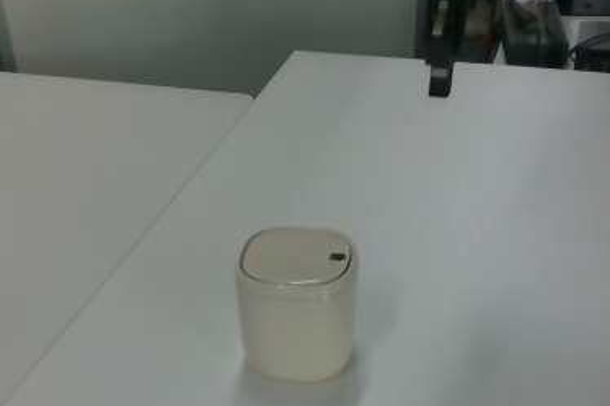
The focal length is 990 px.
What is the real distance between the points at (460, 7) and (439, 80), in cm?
8.2
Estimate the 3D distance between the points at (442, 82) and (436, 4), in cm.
9.6
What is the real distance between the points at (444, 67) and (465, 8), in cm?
6.7
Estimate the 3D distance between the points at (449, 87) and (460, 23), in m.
0.074
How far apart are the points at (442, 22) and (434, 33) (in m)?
0.014
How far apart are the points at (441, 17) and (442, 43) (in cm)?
2.5
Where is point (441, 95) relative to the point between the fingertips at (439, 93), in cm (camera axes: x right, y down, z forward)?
0.0, 0.3, -0.7
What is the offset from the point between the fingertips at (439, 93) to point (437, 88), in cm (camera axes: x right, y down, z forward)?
-0.5, -0.1, -1.6
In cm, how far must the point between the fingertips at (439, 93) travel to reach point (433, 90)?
1.7
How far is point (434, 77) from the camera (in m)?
1.042
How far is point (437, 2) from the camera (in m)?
0.971
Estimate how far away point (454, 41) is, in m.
1.011
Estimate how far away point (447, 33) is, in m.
0.964
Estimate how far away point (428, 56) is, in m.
1.004
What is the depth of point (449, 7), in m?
0.967
